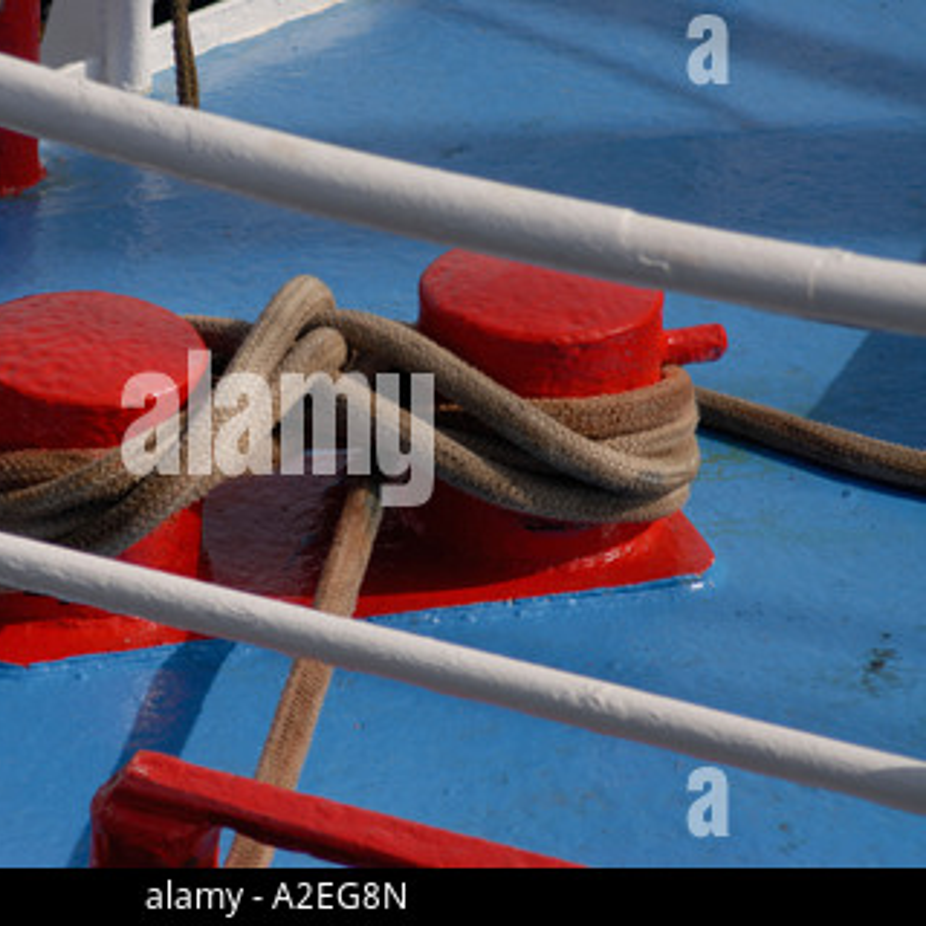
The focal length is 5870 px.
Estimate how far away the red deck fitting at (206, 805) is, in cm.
329.4
